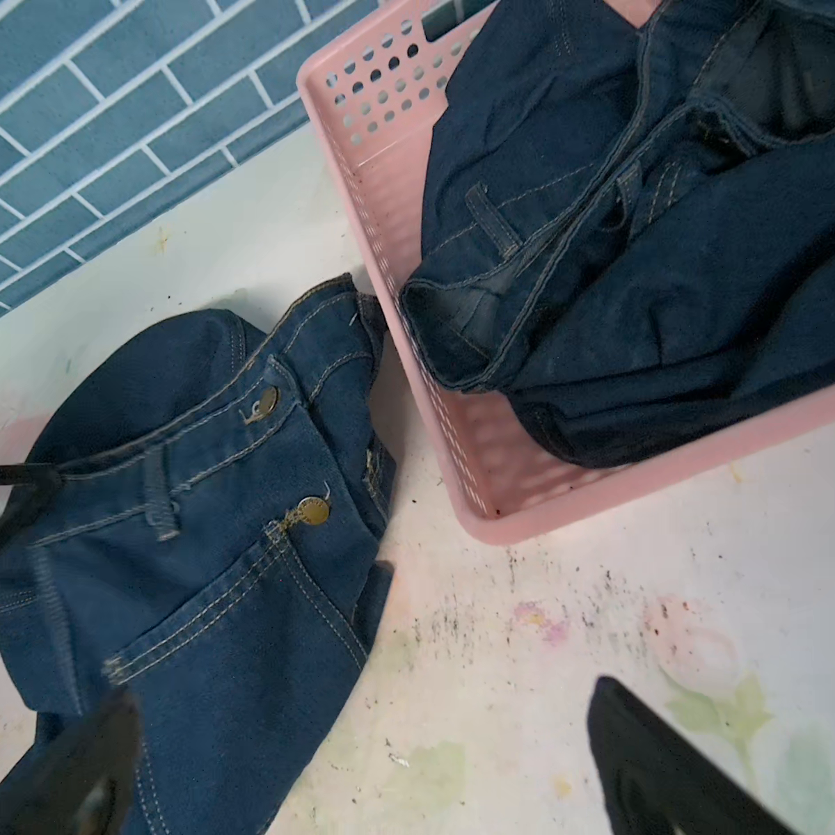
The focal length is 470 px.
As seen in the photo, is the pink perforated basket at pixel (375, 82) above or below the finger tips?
In the photo, the pink perforated basket at pixel (375, 82) is above the finger tips.

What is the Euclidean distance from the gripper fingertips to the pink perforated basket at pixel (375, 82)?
The fingertips are 39.7 centimetres from the pink perforated basket at pixel (375, 82).

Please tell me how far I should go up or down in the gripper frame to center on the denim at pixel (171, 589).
For the arm to point straight at the denim at pixel (171, 589), its up/down shift in the gripper's frame is 9.7 centimetres down.

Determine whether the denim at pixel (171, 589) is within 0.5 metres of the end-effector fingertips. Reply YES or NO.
YES

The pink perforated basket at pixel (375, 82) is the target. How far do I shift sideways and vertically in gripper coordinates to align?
To center the pink perforated basket at pixel (375, 82) on the tool axis, the gripper moves 2.0 centimetres to the right and 15.0 centimetres up.

